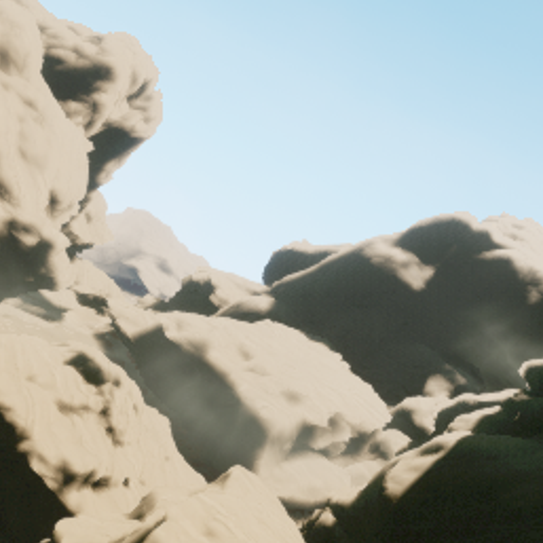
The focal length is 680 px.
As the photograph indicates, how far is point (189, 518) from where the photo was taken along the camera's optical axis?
86.0ft

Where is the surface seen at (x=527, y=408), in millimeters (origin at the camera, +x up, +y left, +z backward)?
(-8588, -15424, -41790)

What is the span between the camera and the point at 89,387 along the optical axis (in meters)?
43.1

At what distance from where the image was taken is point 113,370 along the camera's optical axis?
44.7m

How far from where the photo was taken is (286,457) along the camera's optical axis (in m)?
70.1

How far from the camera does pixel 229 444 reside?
68.6 m

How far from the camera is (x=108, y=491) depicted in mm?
41073

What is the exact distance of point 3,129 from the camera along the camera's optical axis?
78.2 meters

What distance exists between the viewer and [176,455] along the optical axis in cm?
5372

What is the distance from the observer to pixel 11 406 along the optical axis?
3726 cm

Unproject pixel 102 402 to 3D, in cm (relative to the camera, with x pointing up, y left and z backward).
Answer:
(-876, 1126, -4329)

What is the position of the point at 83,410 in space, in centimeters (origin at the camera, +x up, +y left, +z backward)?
(-903, 1213, -4187)

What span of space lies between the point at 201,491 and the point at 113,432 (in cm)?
1180
